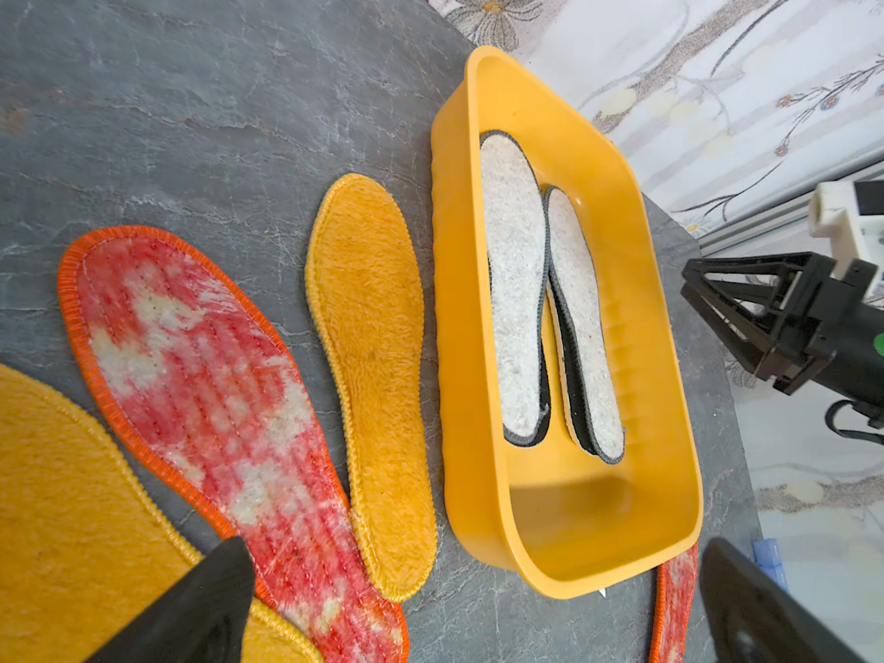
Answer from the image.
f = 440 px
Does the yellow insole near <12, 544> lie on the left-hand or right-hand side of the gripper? left
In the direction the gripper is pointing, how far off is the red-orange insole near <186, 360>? approx. 10.1 cm
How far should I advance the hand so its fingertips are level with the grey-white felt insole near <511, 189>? approx. 31.7 cm
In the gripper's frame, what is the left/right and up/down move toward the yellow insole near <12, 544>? 15.4 cm left; 4.0 cm down
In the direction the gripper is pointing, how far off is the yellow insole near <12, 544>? approx. 3.4 cm
